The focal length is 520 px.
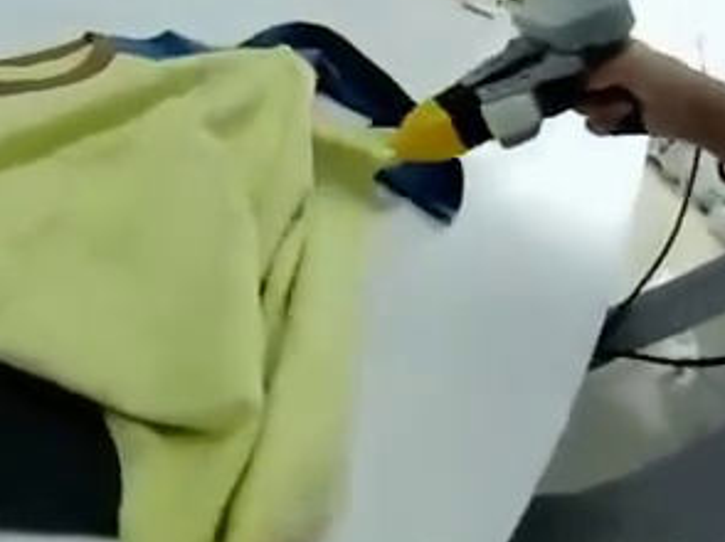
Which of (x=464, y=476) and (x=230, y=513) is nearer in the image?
(x=230, y=513)

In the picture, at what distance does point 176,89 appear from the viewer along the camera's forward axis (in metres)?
0.219

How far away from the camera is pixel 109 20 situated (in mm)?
333

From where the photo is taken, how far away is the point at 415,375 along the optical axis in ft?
0.696

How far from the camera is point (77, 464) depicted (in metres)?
0.122

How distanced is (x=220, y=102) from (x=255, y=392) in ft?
0.455

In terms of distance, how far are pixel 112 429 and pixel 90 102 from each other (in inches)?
5.66

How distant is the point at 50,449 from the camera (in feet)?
0.397

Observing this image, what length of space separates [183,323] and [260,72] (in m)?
0.145

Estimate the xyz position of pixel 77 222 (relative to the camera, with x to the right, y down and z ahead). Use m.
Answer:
(-0.098, -0.020, 0.163)

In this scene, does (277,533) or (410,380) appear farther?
(410,380)

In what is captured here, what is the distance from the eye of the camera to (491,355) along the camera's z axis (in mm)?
242

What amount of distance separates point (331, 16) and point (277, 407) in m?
0.480

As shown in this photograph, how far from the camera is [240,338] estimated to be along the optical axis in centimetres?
15.1

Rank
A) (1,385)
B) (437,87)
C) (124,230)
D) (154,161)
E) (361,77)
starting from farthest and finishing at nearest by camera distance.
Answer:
(437,87) → (361,77) → (154,161) → (124,230) → (1,385)

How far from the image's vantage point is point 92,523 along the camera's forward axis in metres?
0.115

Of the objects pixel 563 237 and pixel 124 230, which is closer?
pixel 124 230

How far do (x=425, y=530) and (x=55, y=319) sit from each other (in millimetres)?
142

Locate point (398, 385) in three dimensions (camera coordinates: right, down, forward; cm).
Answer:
(1.5, 4.4, 20.4)

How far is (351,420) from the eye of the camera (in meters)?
0.183

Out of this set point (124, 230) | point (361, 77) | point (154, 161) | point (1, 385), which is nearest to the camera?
point (1, 385)

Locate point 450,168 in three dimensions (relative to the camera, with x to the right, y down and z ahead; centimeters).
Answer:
(5.7, -6.5, 32.8)

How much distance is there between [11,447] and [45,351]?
0.030 meters
